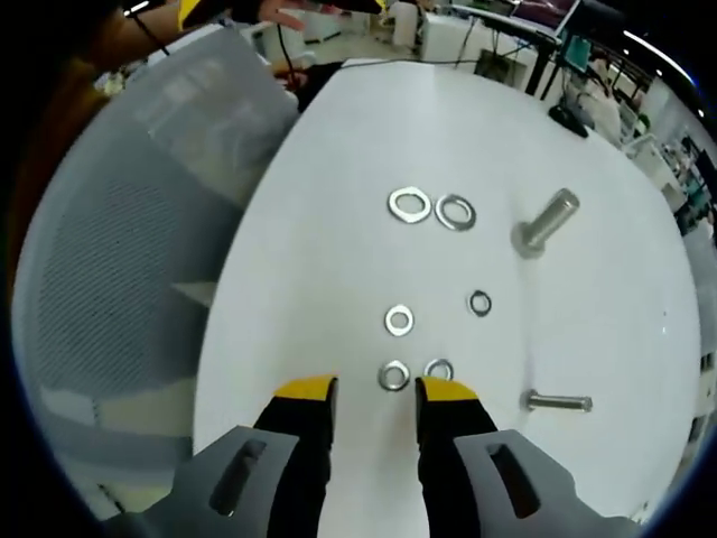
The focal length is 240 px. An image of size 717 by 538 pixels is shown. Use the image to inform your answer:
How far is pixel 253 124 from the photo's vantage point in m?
0.213

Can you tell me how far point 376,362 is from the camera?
13.7 cm

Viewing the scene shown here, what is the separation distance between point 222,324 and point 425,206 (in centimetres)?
17.9

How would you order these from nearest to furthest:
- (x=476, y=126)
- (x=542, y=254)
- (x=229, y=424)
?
(x=229, y=424) → (x=542, y=254) → (x=476, y=126)

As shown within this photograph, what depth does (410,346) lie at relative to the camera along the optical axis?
140 millimetres

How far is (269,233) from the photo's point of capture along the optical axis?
0.174 m

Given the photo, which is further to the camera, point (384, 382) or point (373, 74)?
point (373, 74)

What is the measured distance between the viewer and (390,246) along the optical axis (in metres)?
0.167

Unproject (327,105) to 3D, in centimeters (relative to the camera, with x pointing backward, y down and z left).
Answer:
(-25.1, -21.8, 5.1)

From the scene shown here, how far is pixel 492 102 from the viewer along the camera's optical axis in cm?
27.1

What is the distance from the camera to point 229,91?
16.3cm

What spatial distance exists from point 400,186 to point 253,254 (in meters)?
0.131

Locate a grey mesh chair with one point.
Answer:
(136,223)

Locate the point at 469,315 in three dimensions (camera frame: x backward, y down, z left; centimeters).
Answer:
(-14.7, 2.8, -6.9)

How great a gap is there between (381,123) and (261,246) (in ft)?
0.609

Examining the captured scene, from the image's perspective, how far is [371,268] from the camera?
161 mm

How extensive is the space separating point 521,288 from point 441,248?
0.071 m

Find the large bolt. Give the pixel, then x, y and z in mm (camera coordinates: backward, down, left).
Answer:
(546,221), at (-131, -37, -128)
